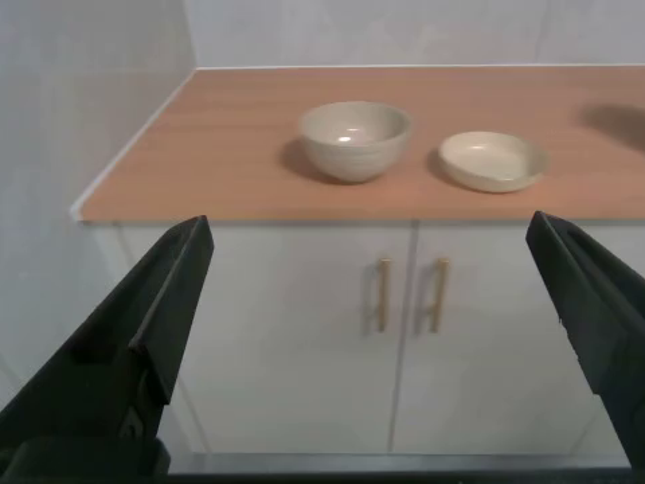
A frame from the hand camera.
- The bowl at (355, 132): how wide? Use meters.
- ~0.122 meters
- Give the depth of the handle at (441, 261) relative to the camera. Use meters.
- ~0.577 meters
